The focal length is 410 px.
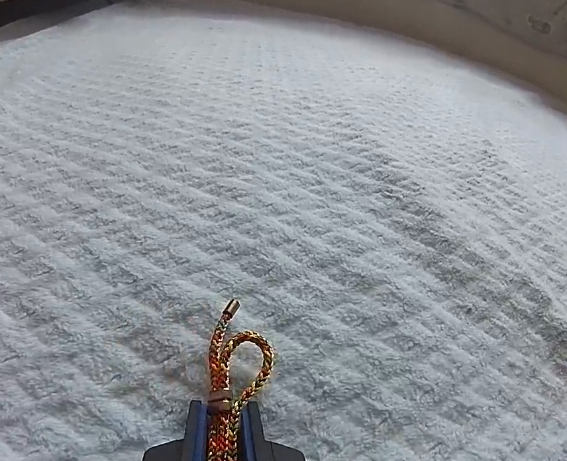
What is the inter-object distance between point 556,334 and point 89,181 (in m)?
0.263

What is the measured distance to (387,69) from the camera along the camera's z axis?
54.4cm

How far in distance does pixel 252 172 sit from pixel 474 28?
1.091m

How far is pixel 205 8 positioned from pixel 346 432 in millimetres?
895

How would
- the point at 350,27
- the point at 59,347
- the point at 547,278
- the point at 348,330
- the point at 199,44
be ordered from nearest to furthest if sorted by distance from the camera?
the point at 59,347 < the point at 348,330 < the point at 547,278 < the point at 199,44 < the point at 350,27

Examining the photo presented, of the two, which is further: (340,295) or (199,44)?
(199,44)

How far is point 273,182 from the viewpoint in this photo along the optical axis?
8.89 inches

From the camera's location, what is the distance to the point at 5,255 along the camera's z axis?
150 millimetres

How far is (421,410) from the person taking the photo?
13.0 centimetres

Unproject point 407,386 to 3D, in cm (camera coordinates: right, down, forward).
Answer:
(4.7, 5.5, 13.7)

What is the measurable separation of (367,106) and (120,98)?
0.710 feet

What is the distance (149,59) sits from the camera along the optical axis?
39.9cm

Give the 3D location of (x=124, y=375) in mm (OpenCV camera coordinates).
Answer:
(-52, 47, 119)

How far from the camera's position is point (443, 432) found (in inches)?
4.89

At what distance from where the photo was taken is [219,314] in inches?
5.79

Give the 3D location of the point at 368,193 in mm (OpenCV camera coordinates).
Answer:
(50, -23, 238)

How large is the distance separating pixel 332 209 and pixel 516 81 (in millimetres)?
1025

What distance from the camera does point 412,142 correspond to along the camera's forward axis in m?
0.322

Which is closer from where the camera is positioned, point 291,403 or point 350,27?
point 291,403

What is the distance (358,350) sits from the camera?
14.6 cm

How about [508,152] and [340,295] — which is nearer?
[340,295]

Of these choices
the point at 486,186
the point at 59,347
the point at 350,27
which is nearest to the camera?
the point at 59,347

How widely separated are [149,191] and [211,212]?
36 mm
